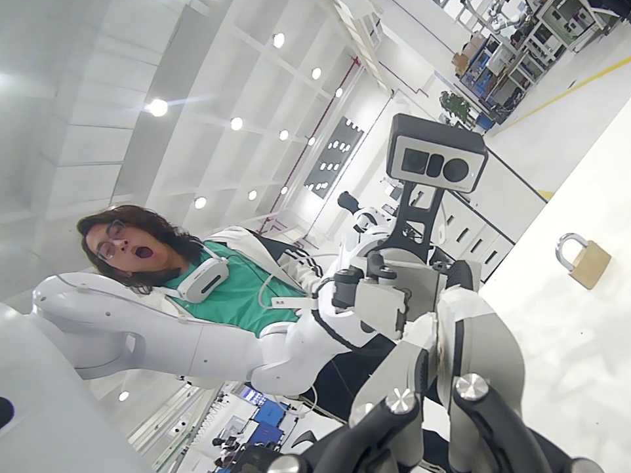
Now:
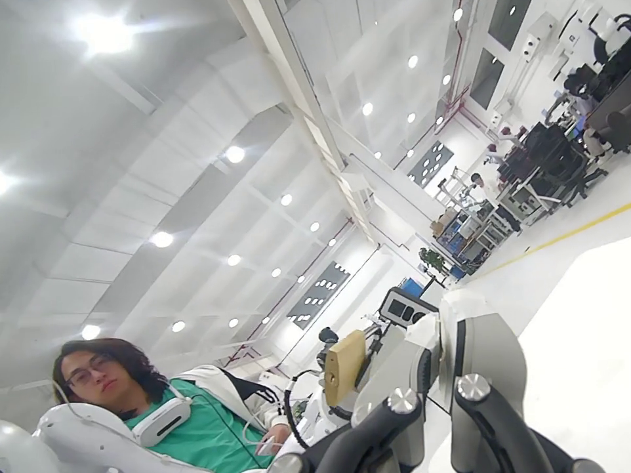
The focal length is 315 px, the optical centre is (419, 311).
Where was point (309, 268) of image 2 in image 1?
[318, 127]
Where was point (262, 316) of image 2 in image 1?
[279, 186]
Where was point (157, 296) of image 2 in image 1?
[168, 175]
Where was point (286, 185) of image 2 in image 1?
[276, 21]
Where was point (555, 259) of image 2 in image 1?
[609, 94]
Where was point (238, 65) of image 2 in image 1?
out of view
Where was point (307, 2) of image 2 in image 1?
out of view
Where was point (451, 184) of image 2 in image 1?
out of view
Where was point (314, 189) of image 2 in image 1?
[310, 22]
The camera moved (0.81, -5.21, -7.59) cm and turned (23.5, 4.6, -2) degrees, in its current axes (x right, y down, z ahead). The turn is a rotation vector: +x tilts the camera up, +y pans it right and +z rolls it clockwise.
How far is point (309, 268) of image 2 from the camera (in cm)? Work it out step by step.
Same point in image 1: (318, 127)
Lens distortion: small
With the camera's turn undone = (318, 127) rotated by (-23.5, -4.6, 2) degrees = (309, 268)
Parallax in x = 309 - 309 = 0 px, too small to triangulate
Depth by eye ≈ 690.7 cm
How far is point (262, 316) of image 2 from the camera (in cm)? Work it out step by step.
Same point in image 1: (279, 186)
Lens distortion: small
With the camera's turn undone = (279, 186) rotated by (-23.5, -4.6, 2) degrees = (261, 314)
Parallax in y = 314 - 316 = -2 px, too small to triangulate
Depth by eye ≈ 681.1 cm
